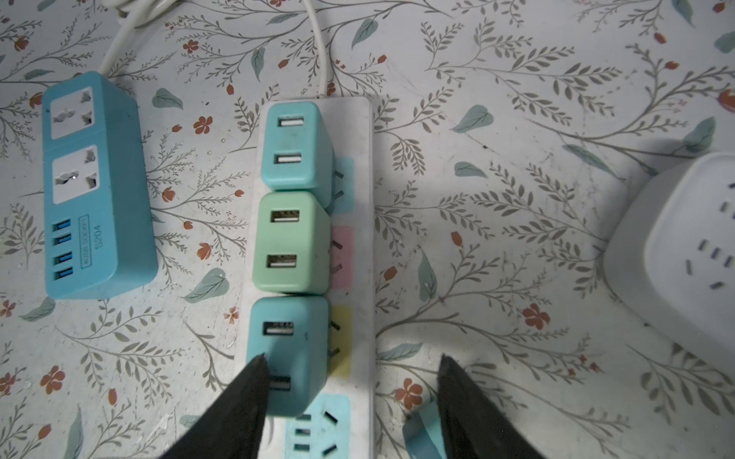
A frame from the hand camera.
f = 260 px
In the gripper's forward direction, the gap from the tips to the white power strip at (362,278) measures 5.6 centimetres.
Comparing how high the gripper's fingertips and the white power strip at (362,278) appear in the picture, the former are lower.
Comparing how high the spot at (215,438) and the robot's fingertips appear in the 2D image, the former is lower.
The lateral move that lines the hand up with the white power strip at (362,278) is 0.6 centimetres to the right.
